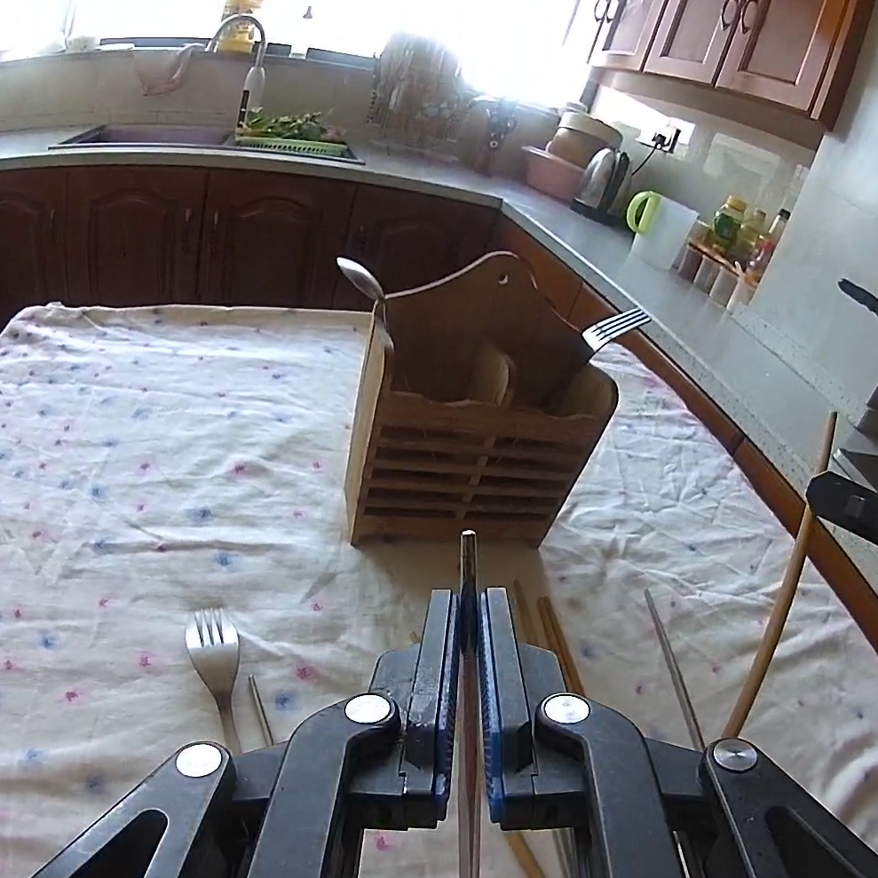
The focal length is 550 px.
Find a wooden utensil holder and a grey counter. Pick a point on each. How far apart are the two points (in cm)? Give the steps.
Wooden utensil holder: pixel (478, 459), depth ≈ 32.7 cm
Grey counter: pixel (152, 158), depth ≈ 92.6 cm
Difference across the image ≈ 96.2 cm
Depth difference = 92.6 - 32.7 = 59.9 cm
Distance = √(difference across the image² + depth difference²) = √(96.2² + 59.9²) = 113.3 cm
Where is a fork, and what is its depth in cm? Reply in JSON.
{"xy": [613, 326], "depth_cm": 35.0}
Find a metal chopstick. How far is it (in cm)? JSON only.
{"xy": [673, 672], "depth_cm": 33.5}
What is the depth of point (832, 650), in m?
0.387
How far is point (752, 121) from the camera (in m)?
1.046
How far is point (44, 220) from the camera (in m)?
0.907
